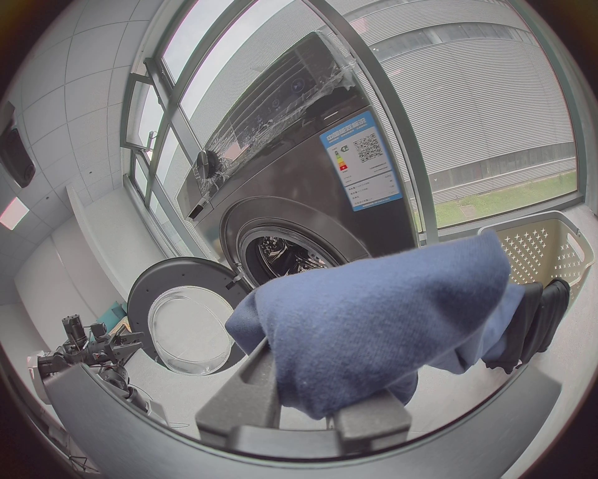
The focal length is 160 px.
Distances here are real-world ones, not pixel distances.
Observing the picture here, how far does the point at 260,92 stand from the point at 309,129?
0.308ft

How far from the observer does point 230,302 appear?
19.10 inches

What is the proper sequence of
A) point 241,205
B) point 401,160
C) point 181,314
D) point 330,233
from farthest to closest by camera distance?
point 401,160
point 181,314
point 241,205
point 330,233

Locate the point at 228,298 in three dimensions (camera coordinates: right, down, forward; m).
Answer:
(-0.228, 0.191, 0.482)

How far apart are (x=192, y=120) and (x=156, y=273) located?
1.624m

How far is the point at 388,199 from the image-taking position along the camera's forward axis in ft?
0.610

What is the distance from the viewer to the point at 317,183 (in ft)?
0.720

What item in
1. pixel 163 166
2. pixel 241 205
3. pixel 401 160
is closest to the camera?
pixel 241 205

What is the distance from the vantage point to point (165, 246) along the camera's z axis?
3.050 meters

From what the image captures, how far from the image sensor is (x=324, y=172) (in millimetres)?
206

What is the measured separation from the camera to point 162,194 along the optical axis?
83.99 inches

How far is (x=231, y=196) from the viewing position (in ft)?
1.031

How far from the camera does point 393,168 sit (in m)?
0.164

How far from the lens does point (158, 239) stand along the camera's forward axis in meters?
2.991

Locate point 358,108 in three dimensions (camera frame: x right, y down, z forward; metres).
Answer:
(0.066, -0.146, 0.144)

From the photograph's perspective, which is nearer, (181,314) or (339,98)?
(339,98)

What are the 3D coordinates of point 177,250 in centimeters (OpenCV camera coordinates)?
(-266.7, 24.9, 304.4)

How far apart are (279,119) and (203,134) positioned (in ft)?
5.196

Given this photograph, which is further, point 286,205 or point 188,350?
point 188,350

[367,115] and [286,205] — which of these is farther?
[286,205]

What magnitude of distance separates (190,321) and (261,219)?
41.4 cm

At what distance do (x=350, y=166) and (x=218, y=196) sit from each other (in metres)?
0.288

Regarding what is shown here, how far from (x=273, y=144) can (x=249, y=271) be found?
369 mm
